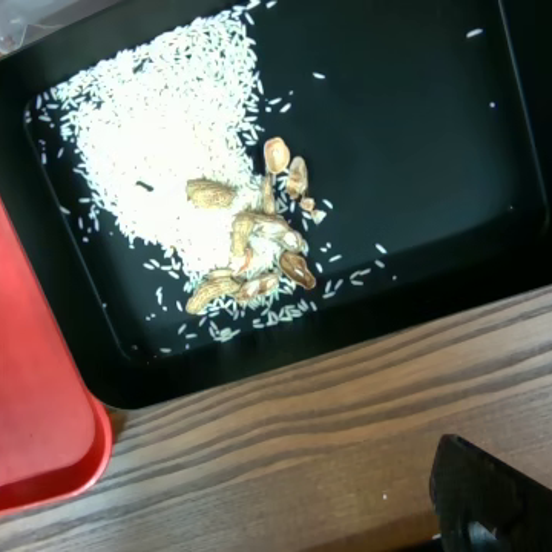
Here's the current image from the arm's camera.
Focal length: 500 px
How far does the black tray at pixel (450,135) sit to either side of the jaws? 120 mm right.
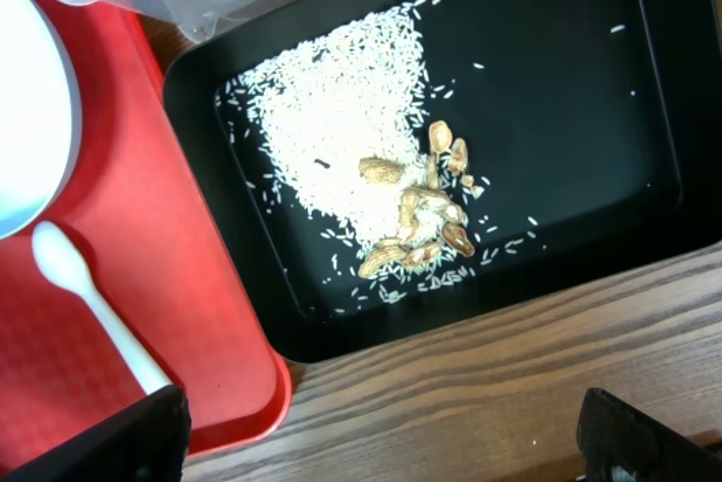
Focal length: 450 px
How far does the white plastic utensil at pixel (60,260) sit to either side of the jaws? 220 mm left.
